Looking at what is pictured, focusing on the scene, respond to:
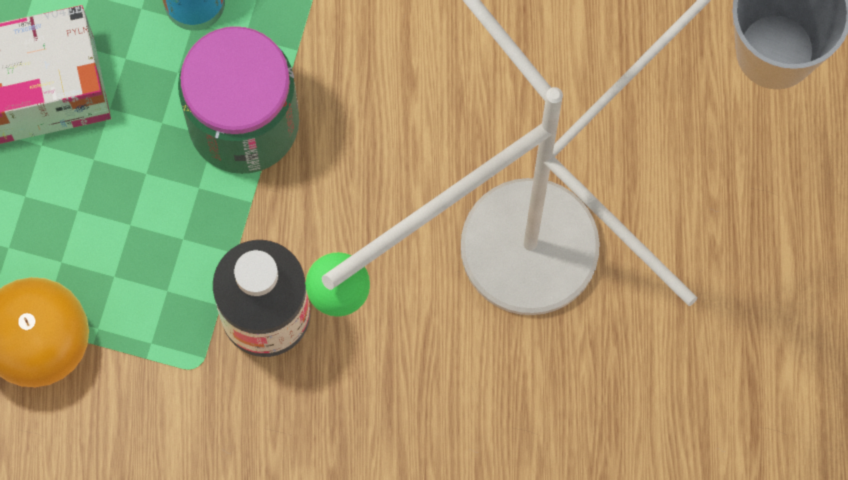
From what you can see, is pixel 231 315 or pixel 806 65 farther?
pixel 231 315

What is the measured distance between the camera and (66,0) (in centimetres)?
225.3

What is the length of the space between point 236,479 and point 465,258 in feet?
0.782

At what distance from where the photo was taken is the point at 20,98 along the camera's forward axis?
2.155 metres

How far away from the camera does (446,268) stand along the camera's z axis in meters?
2.205

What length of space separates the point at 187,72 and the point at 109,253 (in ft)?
0.565

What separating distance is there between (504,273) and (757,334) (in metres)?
0.196

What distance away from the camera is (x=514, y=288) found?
2.187 meters

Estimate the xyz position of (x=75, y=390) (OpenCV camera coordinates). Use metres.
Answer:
(-0.261, 0.113, 2.182)

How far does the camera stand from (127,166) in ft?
7.290

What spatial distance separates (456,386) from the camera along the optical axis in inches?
85.97

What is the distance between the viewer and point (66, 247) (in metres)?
2.207

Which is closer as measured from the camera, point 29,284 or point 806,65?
point 806,65

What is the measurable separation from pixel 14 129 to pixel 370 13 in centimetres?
28.8

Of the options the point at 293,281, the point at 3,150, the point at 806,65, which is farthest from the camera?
the point at 3,150

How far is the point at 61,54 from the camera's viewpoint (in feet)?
7.098

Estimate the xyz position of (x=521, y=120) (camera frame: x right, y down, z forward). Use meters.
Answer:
(0.075, -0.092, 2.233)
